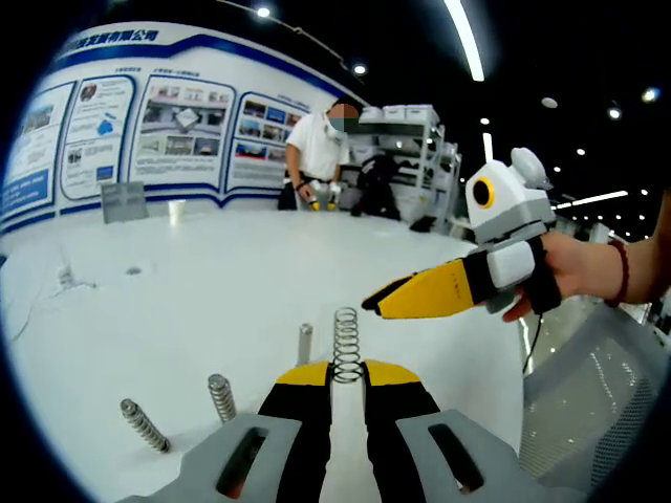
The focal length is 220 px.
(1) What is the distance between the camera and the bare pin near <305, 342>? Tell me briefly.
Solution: Somewhere near 18.6 cm.
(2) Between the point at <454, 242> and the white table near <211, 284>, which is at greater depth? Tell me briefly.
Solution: Farther: the point at <454, 242>
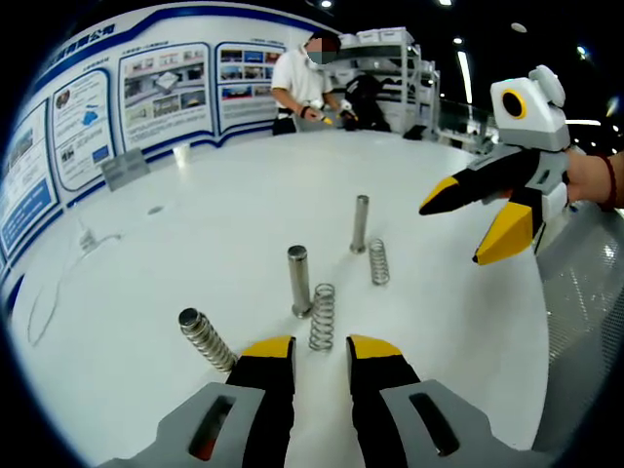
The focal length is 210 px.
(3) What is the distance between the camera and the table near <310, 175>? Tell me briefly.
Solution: Somewhere near 42.1 cm.
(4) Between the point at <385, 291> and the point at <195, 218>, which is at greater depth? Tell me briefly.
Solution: Farther: the point at <195, 218>
